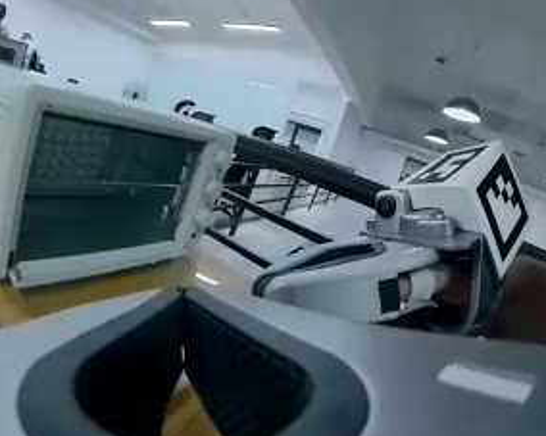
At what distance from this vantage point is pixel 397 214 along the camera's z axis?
241 millimetres

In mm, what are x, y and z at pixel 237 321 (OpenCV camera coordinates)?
(-10, 31, 88)

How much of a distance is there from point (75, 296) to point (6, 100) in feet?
0.910

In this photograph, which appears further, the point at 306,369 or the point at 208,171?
the point at 208,171

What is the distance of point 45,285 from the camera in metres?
0.321

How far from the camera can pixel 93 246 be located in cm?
40.6

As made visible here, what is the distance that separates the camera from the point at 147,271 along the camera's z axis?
479mm

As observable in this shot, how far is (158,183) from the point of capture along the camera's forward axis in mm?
488

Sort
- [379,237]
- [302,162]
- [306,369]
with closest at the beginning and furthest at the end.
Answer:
[306,369]
[379,237]
[302,162]

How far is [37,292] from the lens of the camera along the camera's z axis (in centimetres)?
30.3

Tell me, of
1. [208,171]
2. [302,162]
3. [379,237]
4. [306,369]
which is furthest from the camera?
[302,162]

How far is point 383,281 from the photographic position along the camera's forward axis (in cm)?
18.0

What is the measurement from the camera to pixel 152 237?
0.521 meters

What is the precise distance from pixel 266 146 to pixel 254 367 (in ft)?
3.407

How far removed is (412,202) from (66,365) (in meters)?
0.257

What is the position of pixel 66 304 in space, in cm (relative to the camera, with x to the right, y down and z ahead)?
(-25.7, 12.8, 31.8)

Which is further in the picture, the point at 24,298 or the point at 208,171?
the point at 208,171

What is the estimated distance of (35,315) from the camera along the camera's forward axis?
27.4cm

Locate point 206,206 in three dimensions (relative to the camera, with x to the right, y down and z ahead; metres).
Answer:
(-0.131, -0.021, 0.576)

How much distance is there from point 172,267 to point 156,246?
0.051 metres

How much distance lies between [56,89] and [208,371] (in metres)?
0.296

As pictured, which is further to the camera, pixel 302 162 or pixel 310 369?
pixel 302 162

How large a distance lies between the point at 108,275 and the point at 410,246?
1.355ft
